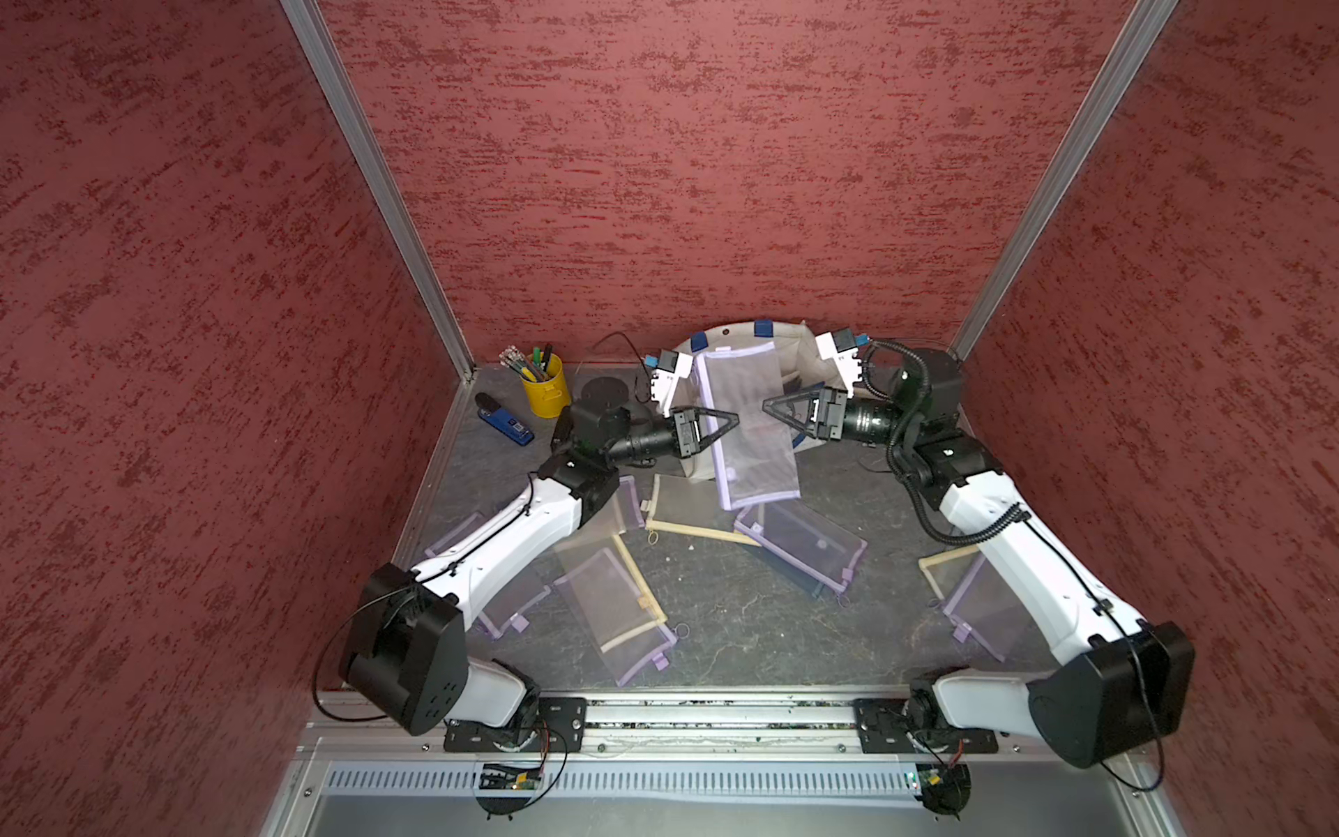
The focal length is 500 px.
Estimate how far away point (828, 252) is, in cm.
101.5
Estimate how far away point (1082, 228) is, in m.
0.864
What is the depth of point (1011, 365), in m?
1.041
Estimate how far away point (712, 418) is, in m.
0.701
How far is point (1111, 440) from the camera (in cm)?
79.6
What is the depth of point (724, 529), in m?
0.946
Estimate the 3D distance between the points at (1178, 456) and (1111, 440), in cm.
10.9
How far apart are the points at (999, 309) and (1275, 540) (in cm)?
63.4
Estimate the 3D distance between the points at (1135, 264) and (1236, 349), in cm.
20.4
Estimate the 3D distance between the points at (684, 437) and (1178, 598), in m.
0.712
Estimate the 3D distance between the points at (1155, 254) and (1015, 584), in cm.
58.6
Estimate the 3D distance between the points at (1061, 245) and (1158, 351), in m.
0.284
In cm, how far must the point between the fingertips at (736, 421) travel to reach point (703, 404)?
5.4
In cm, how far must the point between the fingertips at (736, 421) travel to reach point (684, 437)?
10.2
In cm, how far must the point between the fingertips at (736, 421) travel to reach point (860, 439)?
16.8
